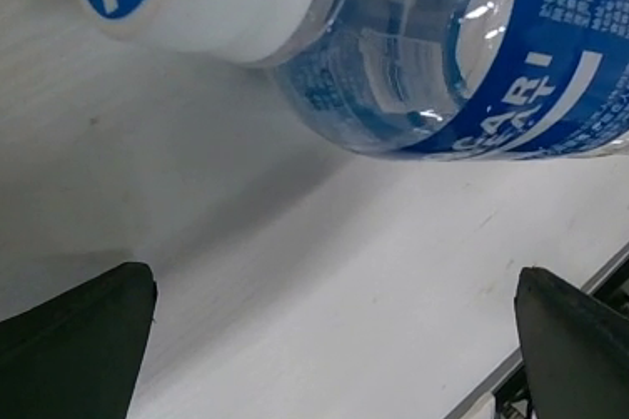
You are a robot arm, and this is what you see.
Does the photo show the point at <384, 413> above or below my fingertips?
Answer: Below
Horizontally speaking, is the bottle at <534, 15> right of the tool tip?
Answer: Yes
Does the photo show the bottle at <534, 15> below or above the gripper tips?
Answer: Above
